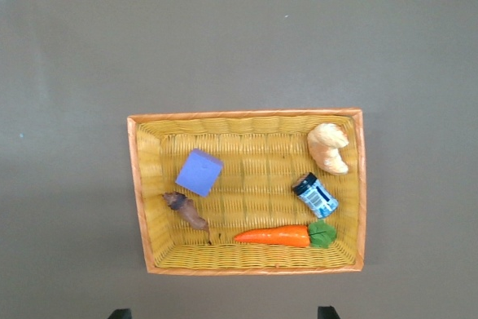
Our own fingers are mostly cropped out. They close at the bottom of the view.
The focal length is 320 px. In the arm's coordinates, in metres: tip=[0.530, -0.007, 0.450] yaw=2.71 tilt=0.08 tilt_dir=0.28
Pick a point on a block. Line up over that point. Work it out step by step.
Block: at (200, 170)
Going straight down, the gripper lands at: (253, 189)
Error right in the picture ≈ -0.087 m
Error up in the picture ≈ 0.040 m
Picture right, in the arm's axes = (cos(yaw), sin(yaw)) = (cos(2.71), sin(2.71)) = (-0.908, 0.418)
Picture up, in the arm's axes = (-sin(yaw), cos(yaw)) = (-0.418, -0.908)
Move = error right · picture right + error up · picture up = -0.087 · (-0.908, 0.418) + 0.040 · (-0.418, -0.908) = (0.062, -0.073) m
Target = tip + move = (0.530, -0.007) + (0.062, -0.073) = (0.592, -0.080) m
Distance to move = √(0.062² + (-0.073)²) = 0.096 m
Lined up to begin with (within 0.02 m)? 0.096 ≥ 0.02, so no
